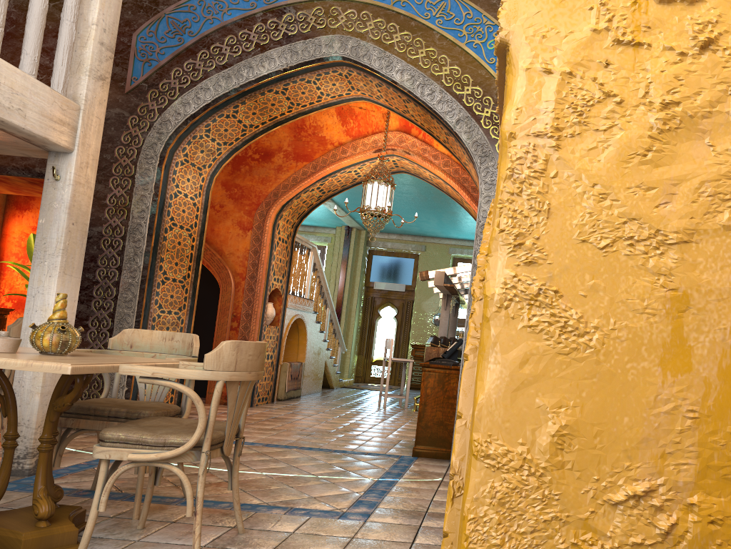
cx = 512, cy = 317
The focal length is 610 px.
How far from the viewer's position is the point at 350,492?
4936mm

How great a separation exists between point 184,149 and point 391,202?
2.87 metres

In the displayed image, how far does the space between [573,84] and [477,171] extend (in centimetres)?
594

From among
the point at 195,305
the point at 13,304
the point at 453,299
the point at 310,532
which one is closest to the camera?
the point at 310,532

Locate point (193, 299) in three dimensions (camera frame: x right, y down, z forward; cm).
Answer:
(-409, -24, 779)

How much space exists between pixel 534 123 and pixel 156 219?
7.14m

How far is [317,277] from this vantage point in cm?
1313

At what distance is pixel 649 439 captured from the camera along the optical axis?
959 mm

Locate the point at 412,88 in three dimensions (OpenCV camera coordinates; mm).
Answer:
(-1156, -2567, 6821)

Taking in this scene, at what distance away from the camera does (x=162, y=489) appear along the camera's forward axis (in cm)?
453

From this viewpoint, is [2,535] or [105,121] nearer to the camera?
[2,535]

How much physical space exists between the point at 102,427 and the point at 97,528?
2.03 ft

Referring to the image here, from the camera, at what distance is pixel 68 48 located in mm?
4528

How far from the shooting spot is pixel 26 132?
13.9 ft

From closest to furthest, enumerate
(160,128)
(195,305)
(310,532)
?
(310,532), (160,128), (195,305)

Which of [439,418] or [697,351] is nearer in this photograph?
[697,351]

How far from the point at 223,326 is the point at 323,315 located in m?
3.85

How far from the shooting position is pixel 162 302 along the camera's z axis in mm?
7107

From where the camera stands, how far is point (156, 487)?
4.58 metres

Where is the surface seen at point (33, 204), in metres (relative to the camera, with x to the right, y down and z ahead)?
(-7.90, -1.86, 9.99)

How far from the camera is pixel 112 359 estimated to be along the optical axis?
3391mm

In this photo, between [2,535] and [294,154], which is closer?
[2,535]

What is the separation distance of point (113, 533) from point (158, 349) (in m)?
1.44
